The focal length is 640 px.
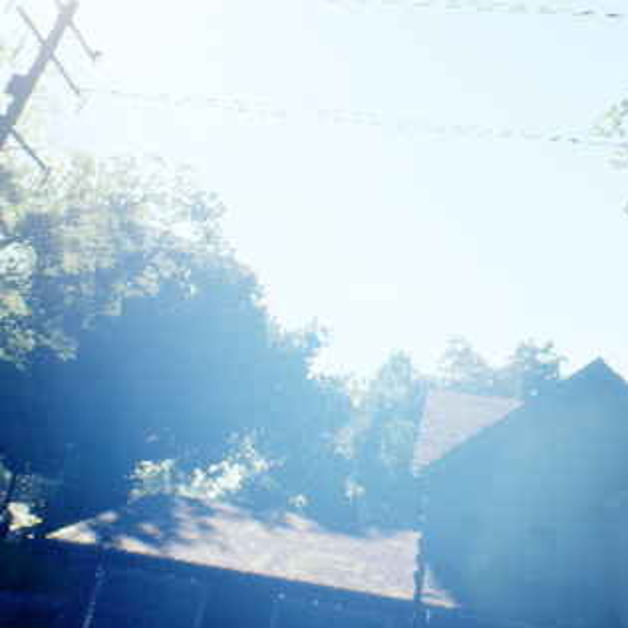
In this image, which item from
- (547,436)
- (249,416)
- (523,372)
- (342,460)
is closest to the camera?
(547,436)

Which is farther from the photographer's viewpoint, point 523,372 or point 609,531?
point 523,372

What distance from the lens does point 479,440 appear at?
64.5 feet

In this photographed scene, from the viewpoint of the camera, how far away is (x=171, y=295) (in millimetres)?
47419

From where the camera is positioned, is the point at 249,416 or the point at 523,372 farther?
the point at 523,372

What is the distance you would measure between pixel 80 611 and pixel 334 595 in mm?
7558

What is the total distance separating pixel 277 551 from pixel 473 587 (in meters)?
6.09

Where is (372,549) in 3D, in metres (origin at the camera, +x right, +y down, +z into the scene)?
(2.08, 7.72, 21.53)

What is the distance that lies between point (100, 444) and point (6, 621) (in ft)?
51.1

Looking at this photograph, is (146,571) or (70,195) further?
(70,195)

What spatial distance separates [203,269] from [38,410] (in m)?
15.3

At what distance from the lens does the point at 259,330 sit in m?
50.9

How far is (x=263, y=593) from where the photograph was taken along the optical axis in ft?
64.0

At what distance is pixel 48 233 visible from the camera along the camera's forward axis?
2283 cm

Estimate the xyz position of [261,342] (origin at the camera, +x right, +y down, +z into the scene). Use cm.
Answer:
(-377, 212, 5052)

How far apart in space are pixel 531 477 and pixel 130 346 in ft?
113

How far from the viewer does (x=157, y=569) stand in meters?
20.4

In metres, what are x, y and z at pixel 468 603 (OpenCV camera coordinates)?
(4.25, 7.74, 17.36)

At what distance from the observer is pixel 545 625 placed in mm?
16684

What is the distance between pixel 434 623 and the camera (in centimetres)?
1831

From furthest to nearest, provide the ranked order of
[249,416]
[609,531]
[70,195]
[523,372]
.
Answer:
[523,372], [249,416], [70,195], [609,531]

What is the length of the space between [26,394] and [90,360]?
4.12 meters

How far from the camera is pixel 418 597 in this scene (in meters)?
18.6
